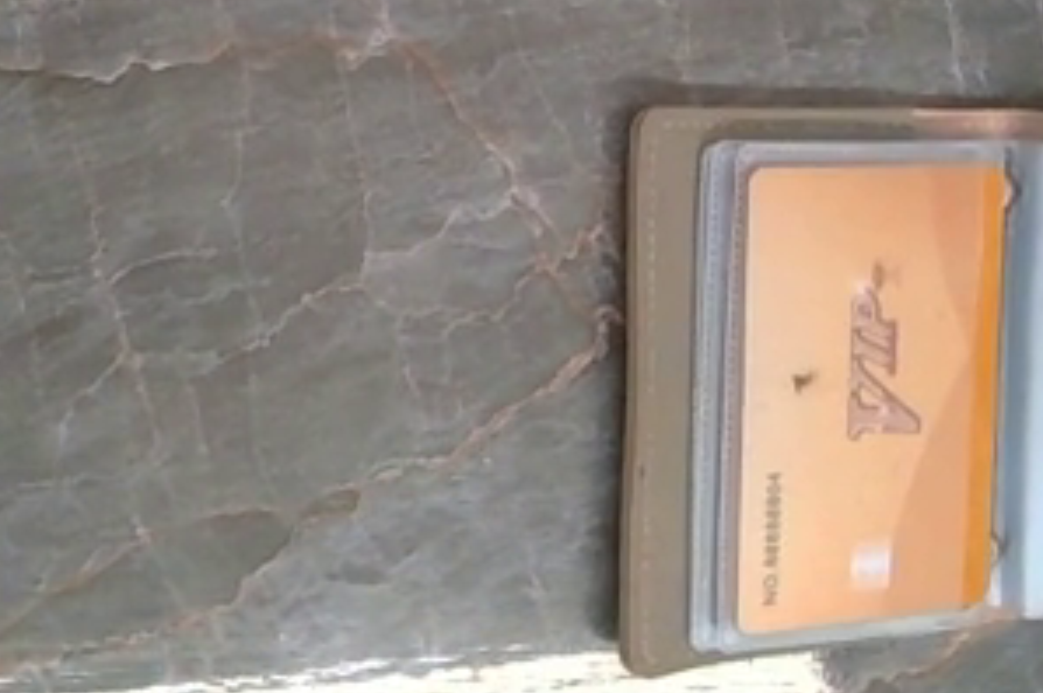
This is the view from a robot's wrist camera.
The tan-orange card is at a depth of 25.3 centimeters.
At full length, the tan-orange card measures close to 8.6 centimeters.
